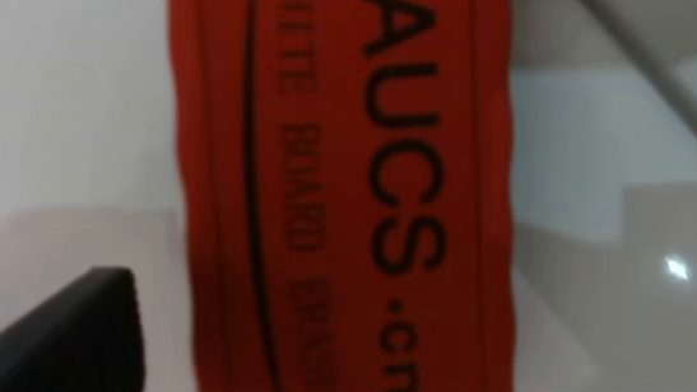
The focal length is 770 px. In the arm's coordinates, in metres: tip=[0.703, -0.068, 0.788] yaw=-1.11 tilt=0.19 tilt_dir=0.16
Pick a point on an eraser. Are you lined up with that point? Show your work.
Eraser: pixel (344, 125)
Spot straight below the gripper: (415, 248)
Error right in the picture ≈ -0.012 m
Error up in the picture ≈ 0.023 m
Picture right, in the arm's axes = (cos(yaw), sin(yaw)) = (cos(-1.11), sin(-1.11)) = (0.445, -0.896)
Picture up, in the arm's axes = (-sin(yaw), cos(yaw)) = (0.896, 0.445)
Move = error right × picture right + error up × picture up = -0.012 × (0.445, -0.896) + 0.023 × (0.896, 0.445) = (0.015, 0.021) m
Goal = tip + move = (0.703, -0.068) + (0.015, 0.021) = (0.718, -0.047) m
Length of the move = √(0.015² + 0.021²) = 0.026 m
Lined up (within 0.02 m)? 0.026 ≥ 0.02, so no
